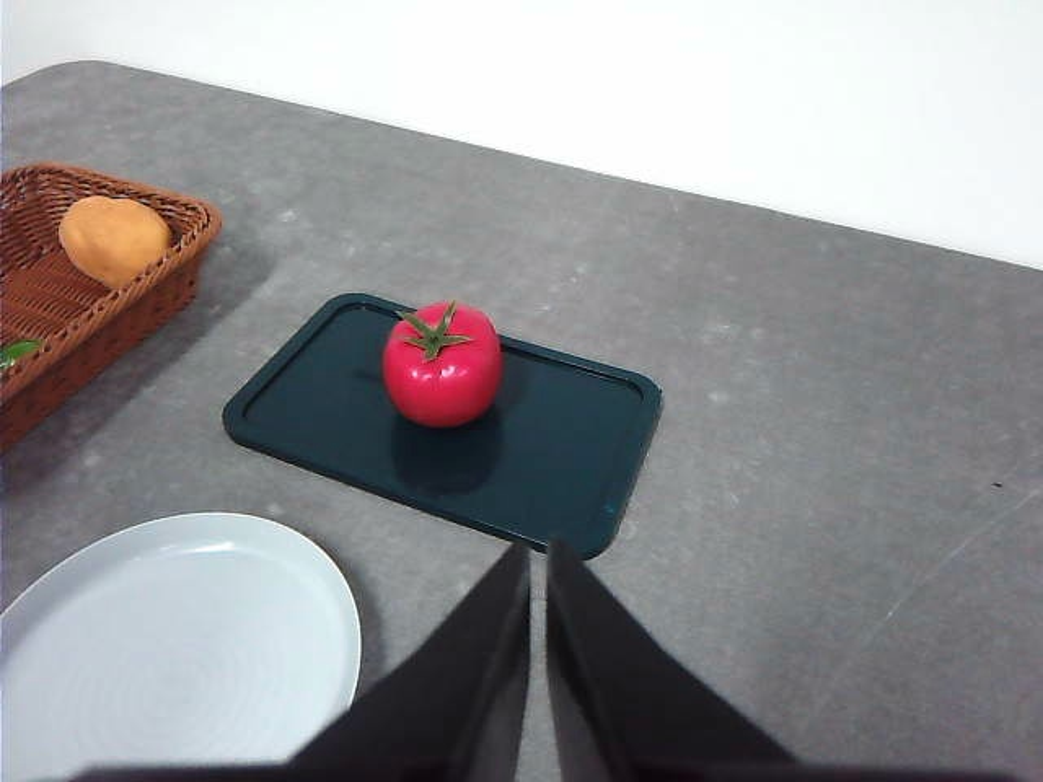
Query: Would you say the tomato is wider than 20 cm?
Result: no
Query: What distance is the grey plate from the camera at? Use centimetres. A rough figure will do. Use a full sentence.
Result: The distance from the camera to the grey plate is 38 cm.
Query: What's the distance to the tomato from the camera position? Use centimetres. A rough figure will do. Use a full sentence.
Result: Measured from the camera, the tomato is 45 cm away.
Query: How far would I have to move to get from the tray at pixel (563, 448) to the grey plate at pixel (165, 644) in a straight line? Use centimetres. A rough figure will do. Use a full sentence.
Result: The distance of the tray from the grey plate is about 25 cm.
